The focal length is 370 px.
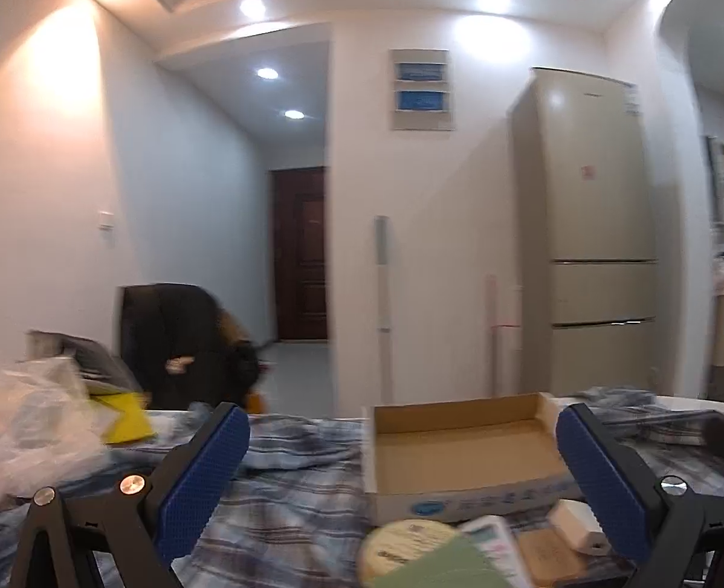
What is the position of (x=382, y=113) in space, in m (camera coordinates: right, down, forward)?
(0.089, -0.928, 1.757)

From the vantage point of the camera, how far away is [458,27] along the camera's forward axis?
1.671 meters

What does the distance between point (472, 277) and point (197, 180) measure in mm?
2303

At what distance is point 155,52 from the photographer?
6.061ft

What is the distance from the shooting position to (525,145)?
1459mm

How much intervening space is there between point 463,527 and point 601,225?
1.371 metres

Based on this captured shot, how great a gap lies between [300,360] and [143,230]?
2.110 m

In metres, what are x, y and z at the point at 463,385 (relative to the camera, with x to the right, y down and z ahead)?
(0.508, 0.462, 1.787)

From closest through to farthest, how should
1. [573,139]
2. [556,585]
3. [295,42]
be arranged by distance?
[556,585] < [573,139] < [295,42]

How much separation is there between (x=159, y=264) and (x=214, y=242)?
901mm

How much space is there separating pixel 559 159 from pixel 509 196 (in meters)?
0.499

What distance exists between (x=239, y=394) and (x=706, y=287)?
226.8cm

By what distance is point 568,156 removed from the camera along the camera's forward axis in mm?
1214

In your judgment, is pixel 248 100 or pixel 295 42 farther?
pixel 248 100

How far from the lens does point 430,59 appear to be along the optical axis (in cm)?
170.2

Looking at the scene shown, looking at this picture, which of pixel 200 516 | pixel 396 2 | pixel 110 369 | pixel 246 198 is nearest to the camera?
pixel 200 516

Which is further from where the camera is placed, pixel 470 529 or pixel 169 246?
pixel 169 246

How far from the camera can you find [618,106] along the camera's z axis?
1153 mm

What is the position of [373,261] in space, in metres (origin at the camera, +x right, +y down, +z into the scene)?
(0.057, -0.159, 1.808)

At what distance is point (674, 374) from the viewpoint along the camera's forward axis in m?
1.300

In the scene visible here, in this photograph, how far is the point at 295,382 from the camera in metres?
2.978

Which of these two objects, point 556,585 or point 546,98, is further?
point 546,98

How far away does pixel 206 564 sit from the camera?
21.7 cm
